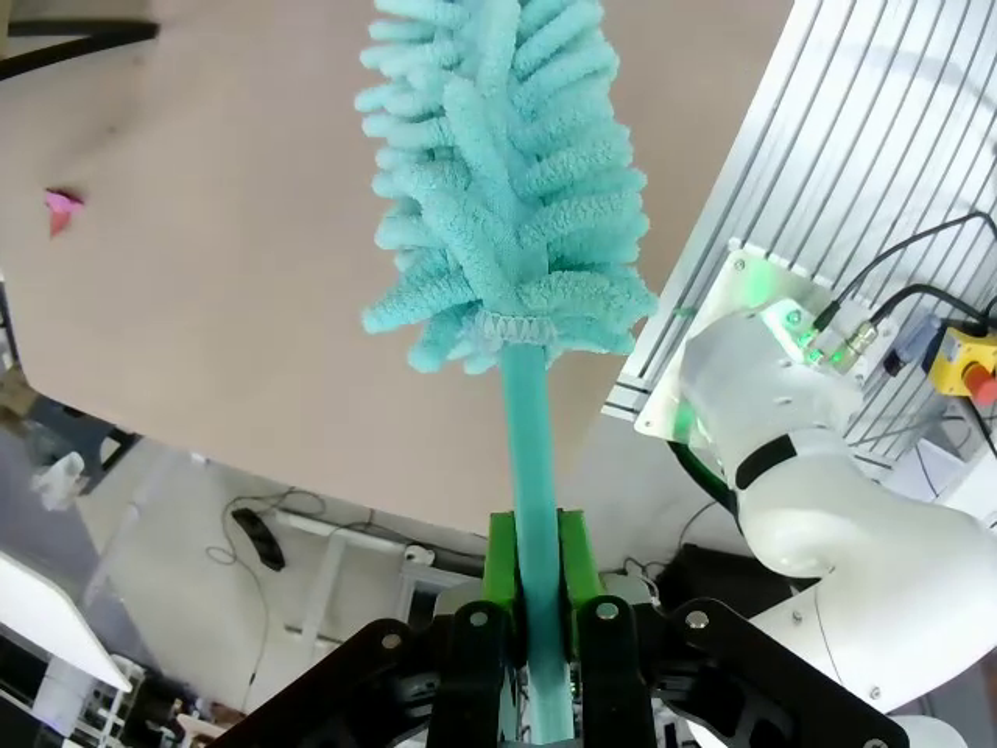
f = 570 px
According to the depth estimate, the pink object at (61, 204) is 35.3 centimeters from the camera.
